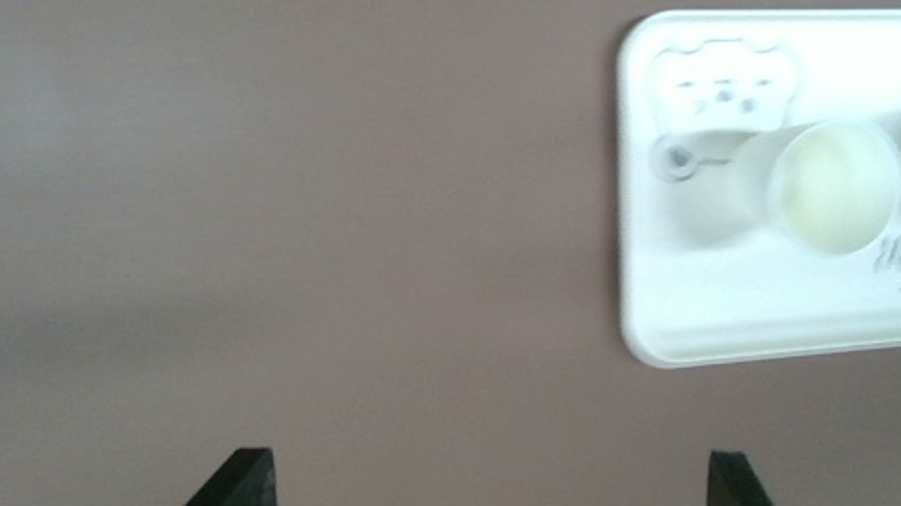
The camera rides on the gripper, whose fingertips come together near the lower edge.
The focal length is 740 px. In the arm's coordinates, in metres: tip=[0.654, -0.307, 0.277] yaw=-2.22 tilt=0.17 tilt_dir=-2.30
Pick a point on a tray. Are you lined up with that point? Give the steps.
Tray: at (683, 300)
Spot straight below the gripper: (440, 269)
Error right in the image ≈ 0.153 m
Error up in the image ≈ -0.027 m
Image right, in the arm's axes = (cos(yaw), sin(yaw)) = (cos(-2.22), sin(-2.22)) = (-0.605, -0.797)
Image up, in the arm's axes = (-sin(yaw), cos(yaw)) = (0.797, -0.605)
Move = error right * image right + error up * image up = 0.153 * (-0.605, -0.797) + (-0.027) * (0.797, -0.605) = (-0.114, -0.106) m
Goal = tip + move = (0.654, -0.307) + (-0.114, -0.106) = (0.540, -0.413) m
Length of the move = sqrt((-0.114)^2 + (-0.106)^2) = 0.156 m
Lined up (within 0.02 m)? 0.156 >= 0.02, so no
